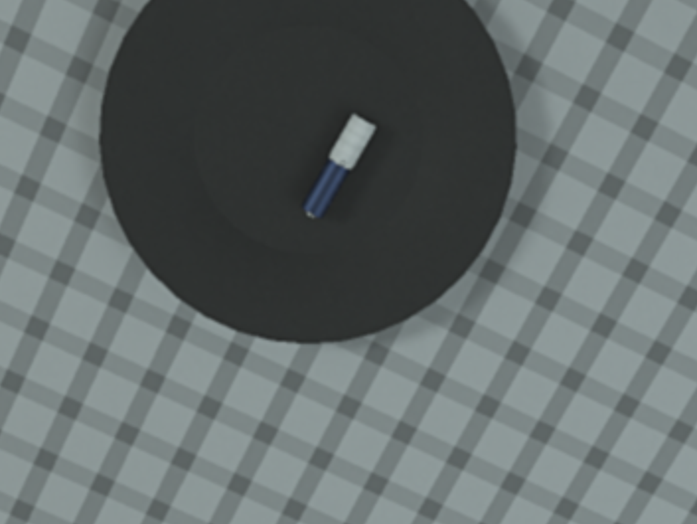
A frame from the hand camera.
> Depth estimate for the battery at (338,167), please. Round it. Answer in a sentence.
The distance from the camera to the battery at (338,167) is 0.33 m.
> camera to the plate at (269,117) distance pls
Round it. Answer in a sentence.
The picture puts the plate at (269,117) at a depth of 0.33 m.
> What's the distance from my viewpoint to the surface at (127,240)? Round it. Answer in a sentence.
In this image, the depth of the surface at (127,240) is roughly 0.35 m.
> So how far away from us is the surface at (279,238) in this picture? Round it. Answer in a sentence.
The camera is separated from the surface at (279,238) by 0.35 m.
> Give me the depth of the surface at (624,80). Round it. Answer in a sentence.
Along the camera's viewing axis, the surface at (624,80) is 0.34 m out.
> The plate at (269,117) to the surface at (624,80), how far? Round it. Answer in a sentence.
The distance separating the plate at (269,117) and the surface at (624,80) is roughly 0.15 m.
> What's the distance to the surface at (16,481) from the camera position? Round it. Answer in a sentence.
The distance from the camera to the surface at (16,481) is 0.38 m.
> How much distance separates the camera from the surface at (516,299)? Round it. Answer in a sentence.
The camera depth at the surface at (516,299) is 0.36 m.
